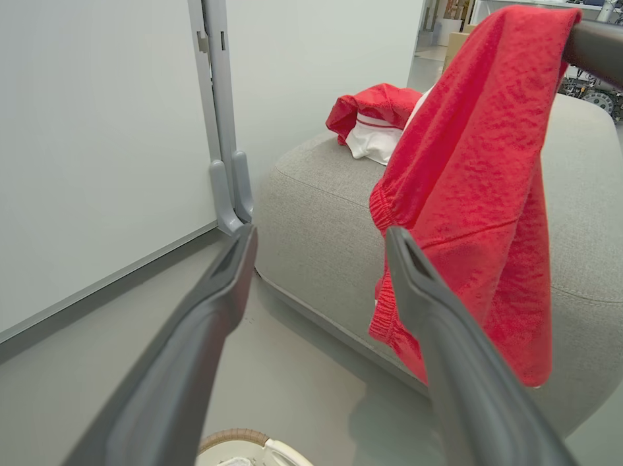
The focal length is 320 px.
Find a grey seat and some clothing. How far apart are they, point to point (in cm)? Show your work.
Grey seat: pixel (319, 260), depth ≈ 48.6 cm
Clothing: pixel (368, 114), depth ≈ 46.7 cm
Gap across the image ≈ 22.9 cm
Depth gap = 48.6 − 46.7 = 1.9 cm
Total distance = √(gap across the image² + depth gap²) = √(22.9² + 1.9²) = 23.0 cm
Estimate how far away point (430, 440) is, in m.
0.490
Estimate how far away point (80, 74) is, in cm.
47.6
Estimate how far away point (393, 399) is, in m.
0.547
